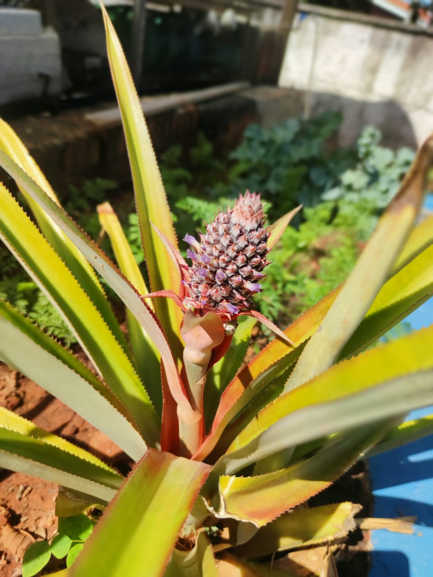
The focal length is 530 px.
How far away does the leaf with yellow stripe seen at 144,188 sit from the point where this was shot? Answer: 53.0 cm
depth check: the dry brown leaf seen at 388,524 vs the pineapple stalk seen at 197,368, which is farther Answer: the dry brown leaf
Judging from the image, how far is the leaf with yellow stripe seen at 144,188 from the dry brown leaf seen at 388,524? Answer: 41.5 cm
